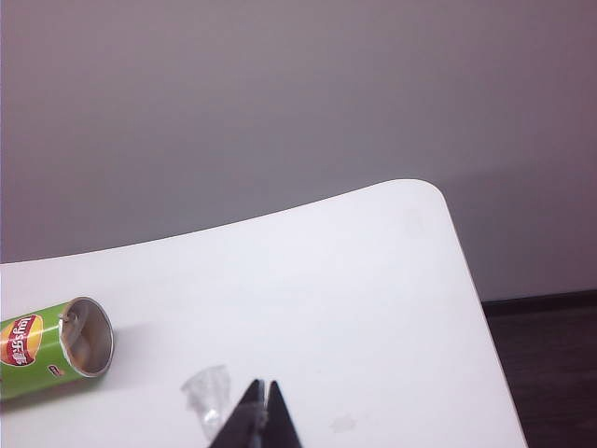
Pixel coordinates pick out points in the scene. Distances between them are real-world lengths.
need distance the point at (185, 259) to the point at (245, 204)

16.8 inches

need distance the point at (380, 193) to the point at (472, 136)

14.8 inches

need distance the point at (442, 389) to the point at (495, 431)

1.6 inches

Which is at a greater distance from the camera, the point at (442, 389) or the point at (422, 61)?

the point at (422, 61)

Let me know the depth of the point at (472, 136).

29.9 inches

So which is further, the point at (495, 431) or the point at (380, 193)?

the point at (380, 193)

